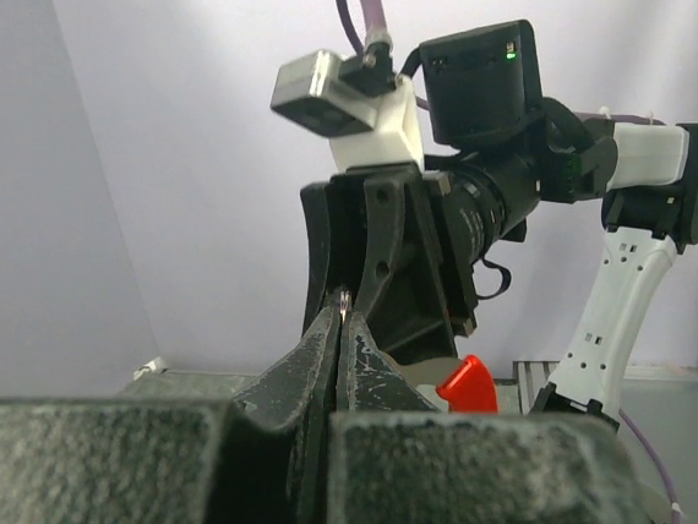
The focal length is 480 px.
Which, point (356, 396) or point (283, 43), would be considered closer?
point (356, 396)

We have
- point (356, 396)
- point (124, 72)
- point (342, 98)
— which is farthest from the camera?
point (124, 72)

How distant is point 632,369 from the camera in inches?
29.09

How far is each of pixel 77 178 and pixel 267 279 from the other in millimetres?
362

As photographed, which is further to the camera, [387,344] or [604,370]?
[604,370]

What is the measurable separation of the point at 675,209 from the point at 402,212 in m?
0.375

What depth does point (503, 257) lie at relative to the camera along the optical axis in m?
0.744

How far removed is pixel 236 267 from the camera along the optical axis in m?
0.878

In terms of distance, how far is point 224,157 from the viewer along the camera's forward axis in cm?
80.3

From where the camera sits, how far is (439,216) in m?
0.226

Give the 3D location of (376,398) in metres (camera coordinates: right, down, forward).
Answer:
(0.005, 0.023, 0.080)

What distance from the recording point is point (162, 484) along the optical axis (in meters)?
0.031

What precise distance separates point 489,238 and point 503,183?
36 mm

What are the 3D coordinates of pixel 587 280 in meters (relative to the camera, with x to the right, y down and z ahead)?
(0.367, 0.029, 0.724)

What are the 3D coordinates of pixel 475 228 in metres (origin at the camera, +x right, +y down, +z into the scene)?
(0.068, -0.018, 0.256)

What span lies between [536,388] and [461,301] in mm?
573

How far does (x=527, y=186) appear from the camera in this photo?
296mm

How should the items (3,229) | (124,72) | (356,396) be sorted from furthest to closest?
(124,72) > (3,229) > (356,396)

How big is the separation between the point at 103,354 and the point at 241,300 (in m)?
0.266

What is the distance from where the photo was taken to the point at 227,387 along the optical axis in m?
0.862

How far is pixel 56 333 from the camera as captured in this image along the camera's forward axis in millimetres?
787

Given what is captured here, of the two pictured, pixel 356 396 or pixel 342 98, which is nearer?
pixel 356 396

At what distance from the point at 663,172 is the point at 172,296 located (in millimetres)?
830
